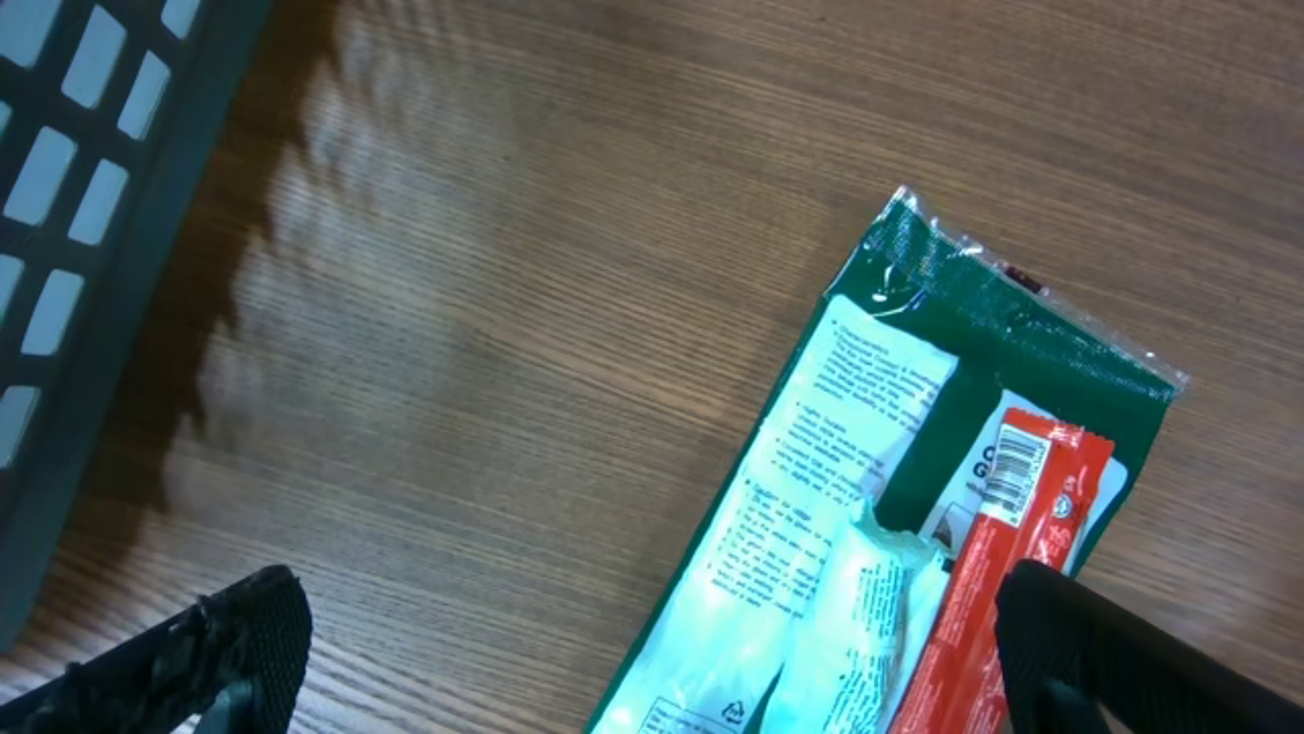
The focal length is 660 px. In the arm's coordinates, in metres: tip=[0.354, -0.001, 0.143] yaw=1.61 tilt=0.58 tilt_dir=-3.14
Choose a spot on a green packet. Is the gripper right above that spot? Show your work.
Green packet: at (944, 343)
Spot straight below the gripper: (645, 511)
Error right in the image ~ 0.111 m
Error up in the image ~ 0.063 m
Image right, in the arm's axes = (cos(yaw), sin(yaw)) = (cos(1.61), sin(1.61)) = (-0.039, 0.999)
Image up, in the arm's axes = (-sin(yaw), cos(yaw)) = (-0.999, -0.039)
Move = error right * image right + error up * image up = 0.111 * (-0.039, 0.999) + 0.063 * (-0.999, -0.039) = (-0.067, 0.108) m
New position = tip + move = (0.354, -0.001) + (-0.067, 0.108) = (0.287, 0.107) m
Distance to move = sqrt((-0.067)**2 + 0.108**2) = 0.127 m
Lined up (within 0.02 m)? 0.127 >= 0.02, so no
